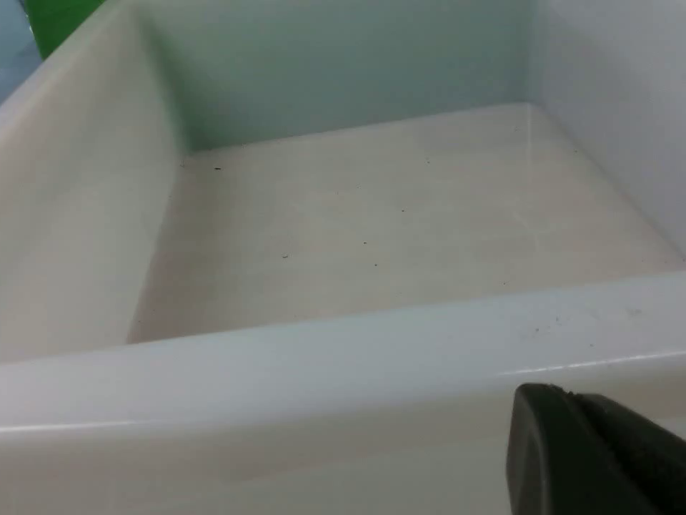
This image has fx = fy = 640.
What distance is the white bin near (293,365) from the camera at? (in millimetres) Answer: 140 millimetres
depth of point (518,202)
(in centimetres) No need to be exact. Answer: 46 centimetres
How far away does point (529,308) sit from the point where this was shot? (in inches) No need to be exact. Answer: 6 inches
